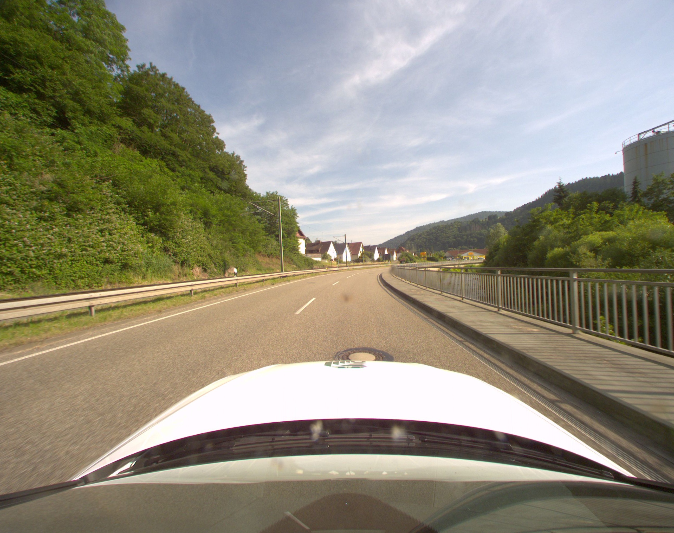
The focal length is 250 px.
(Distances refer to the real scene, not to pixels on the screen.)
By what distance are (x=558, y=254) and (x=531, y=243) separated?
32.1 ft

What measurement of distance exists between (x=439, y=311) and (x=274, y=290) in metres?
10.8

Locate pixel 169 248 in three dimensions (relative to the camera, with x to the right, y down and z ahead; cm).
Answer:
(-1433, -132, 2101)

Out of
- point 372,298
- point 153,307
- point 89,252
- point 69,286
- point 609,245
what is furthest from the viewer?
point 609,245

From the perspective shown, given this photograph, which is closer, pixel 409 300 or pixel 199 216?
pixel 409 300

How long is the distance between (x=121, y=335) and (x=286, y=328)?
11.6 ft

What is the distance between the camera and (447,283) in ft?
35.2

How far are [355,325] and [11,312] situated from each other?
6.81m

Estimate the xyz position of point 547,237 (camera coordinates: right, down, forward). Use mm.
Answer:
(25878, -3423, 31744)

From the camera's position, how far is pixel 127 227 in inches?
665

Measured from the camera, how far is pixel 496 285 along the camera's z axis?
277 inches

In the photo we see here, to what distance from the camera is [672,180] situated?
98.7 feet

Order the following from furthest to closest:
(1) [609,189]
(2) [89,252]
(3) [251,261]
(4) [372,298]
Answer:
(1) [609,189]
(3) [251,261]
(2) [89,252]
(4) [372,298]

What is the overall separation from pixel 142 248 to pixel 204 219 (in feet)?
29.4

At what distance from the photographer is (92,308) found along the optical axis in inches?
285

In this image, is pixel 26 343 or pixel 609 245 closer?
pixel 26 343

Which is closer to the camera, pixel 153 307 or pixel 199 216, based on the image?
pixel 153 307

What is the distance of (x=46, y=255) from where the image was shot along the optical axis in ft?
39.5

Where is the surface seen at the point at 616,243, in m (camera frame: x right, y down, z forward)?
(22.51, -1.72, 20.66)

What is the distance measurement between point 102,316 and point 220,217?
919 inches

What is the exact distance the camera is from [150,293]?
27.1 ft

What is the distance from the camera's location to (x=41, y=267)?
11806 millimetres

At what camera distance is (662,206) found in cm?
2902
